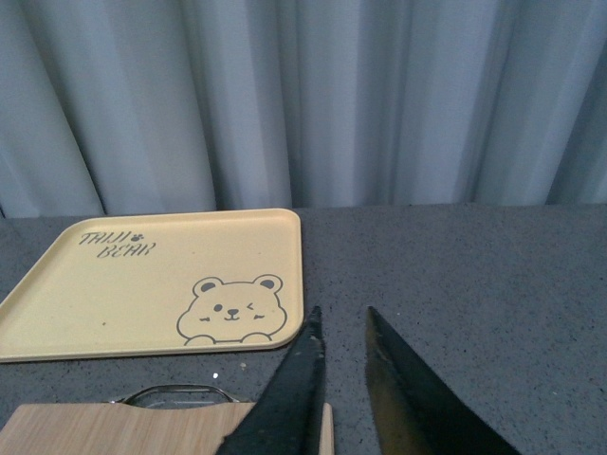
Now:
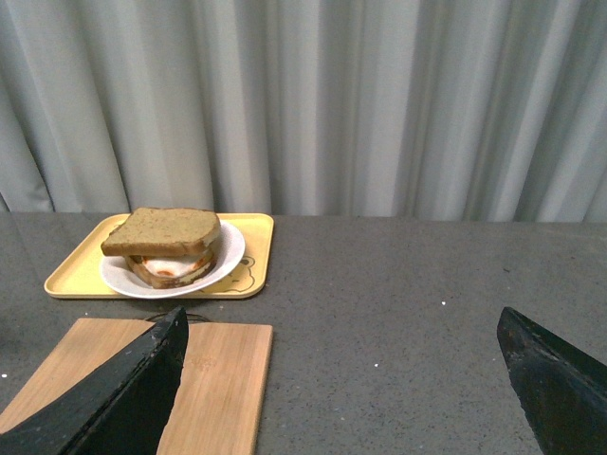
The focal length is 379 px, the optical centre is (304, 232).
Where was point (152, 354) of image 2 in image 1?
on the gripper
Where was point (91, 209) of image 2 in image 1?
[52, 212]
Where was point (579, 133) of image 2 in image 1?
out of view
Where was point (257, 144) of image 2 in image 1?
[271, 114]
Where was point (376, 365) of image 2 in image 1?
out of view
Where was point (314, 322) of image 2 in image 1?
hidden
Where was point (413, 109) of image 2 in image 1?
[492, 52]
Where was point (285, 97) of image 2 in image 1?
[309, 43]
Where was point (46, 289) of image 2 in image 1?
out of view
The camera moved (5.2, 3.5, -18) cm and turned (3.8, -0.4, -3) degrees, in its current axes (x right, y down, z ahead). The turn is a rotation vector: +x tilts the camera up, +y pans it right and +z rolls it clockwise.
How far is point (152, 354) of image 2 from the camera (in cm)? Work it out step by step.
Same point in image 1: it moves with the camera, so can't triangulate
Estimated depth ≈ 7.9 cm
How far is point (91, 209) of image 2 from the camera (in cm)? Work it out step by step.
Same point in image 1: (52, 212)
Lens distortion: small
With the camera's turn undone = (52, 212) rotated by (-3.8, 0.4, 3) degrees = (57, 224)
Shift in x = 57 − 91 = -34 px
Pixels from centre = 57 − 304 = -247 px
Depth = (focal length × move right − pixels from centre × move ahead) ÷ shift = (379 × 5.2 − (-247) × (-18)) ÷ (-34) = (1970.8 − 4446) ÷ (-34) = -2475.2 ÷ (-34) = 72.8 cm
